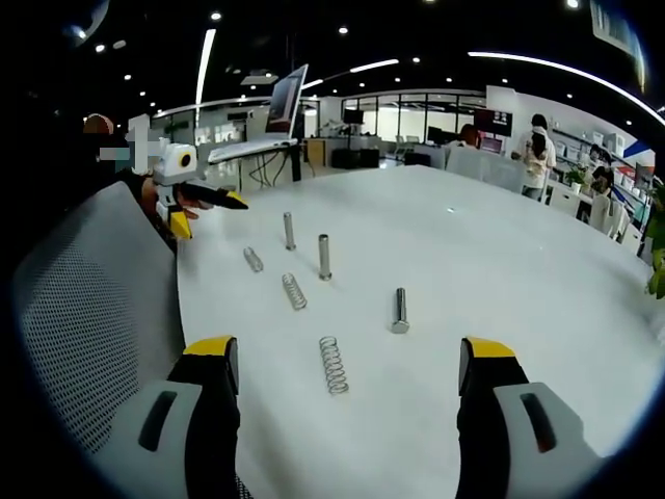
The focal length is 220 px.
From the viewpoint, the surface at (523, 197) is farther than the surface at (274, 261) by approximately 439 mm.
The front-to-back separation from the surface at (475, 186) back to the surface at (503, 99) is 1785 mm.
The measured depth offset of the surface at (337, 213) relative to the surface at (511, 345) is 316 mm.
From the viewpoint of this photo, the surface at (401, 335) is 199 mm away.
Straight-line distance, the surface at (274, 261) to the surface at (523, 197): 1075 mm.
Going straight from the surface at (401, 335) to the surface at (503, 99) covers 4777 mm.
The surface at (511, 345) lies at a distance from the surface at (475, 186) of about 833 mm.
